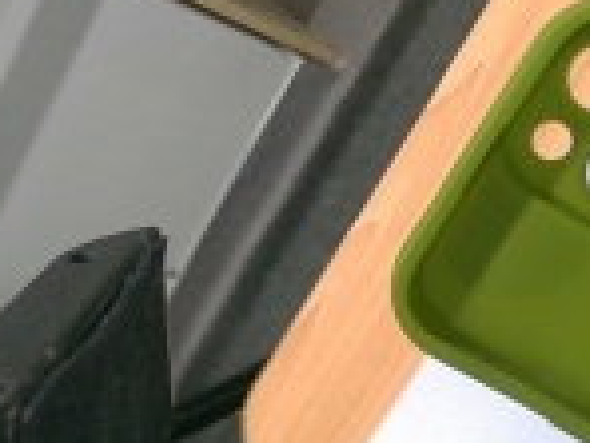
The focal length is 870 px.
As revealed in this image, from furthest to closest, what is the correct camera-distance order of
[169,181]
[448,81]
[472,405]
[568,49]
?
1. [169,181]
2. [448,81]
3. [472,405]
4. [568,49]

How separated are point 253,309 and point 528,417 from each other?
4.130 feet

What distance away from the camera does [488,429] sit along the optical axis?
292 millimetres

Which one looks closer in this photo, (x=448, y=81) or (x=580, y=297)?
(x=580, y=297)

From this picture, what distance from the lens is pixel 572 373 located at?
0.170 metres

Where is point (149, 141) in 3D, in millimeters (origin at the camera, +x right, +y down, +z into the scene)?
(-223, -125, 1388)

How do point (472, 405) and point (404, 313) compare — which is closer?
point (404, 313)

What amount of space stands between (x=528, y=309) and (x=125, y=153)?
1.256 metres

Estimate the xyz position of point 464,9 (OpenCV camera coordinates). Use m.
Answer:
(0.257, -0.318, 1.286)

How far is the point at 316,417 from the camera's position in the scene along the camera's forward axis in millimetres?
390

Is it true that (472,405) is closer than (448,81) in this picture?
Yes

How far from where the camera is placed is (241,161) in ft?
4.878

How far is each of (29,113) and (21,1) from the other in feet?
0.533

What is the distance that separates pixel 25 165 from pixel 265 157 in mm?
382

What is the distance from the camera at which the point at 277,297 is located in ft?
4.862

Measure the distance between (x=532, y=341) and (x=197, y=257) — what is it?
138.5 centimetres

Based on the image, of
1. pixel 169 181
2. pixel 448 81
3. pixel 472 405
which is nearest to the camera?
pixel 472 405

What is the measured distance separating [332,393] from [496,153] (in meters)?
0.241

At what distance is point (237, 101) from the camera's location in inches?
56.02

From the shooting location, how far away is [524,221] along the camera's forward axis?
164mm

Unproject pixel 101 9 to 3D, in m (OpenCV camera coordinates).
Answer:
(-0.268, -0.297, 1.253)

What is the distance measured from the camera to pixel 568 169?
0.160m

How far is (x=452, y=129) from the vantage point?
368mm
